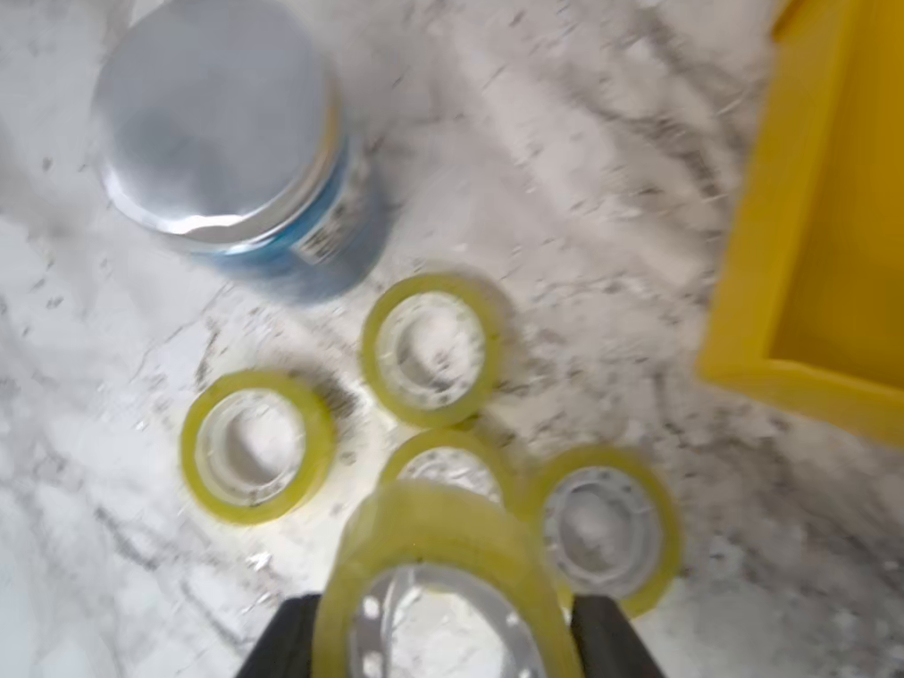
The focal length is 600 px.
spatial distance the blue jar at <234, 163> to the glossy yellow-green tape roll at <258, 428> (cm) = 10
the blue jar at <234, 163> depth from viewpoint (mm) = 142
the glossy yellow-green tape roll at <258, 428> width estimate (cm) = 5
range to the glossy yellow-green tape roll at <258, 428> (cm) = 21
